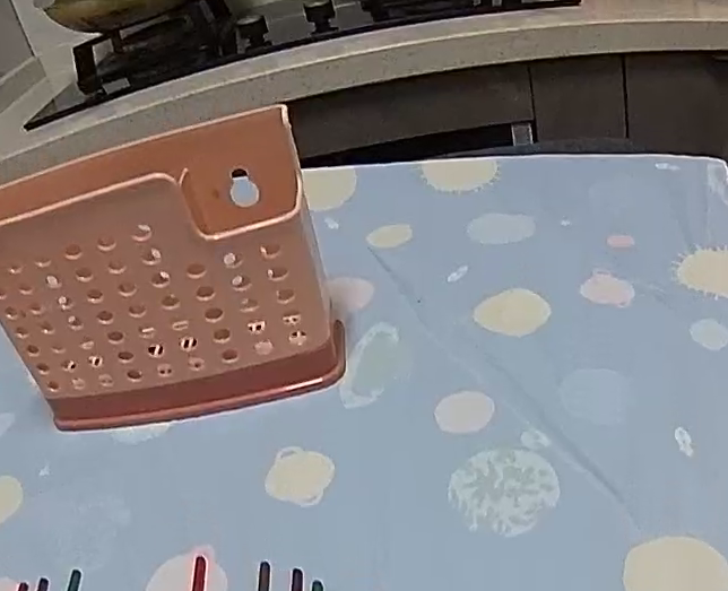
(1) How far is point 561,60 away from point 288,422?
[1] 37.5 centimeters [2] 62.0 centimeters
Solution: 2
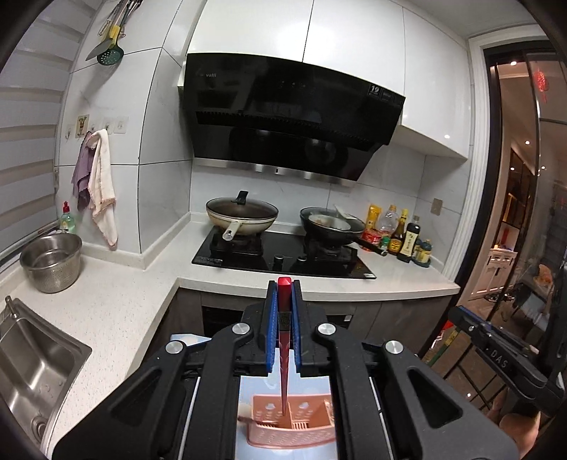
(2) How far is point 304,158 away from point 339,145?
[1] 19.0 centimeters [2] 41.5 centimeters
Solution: 1
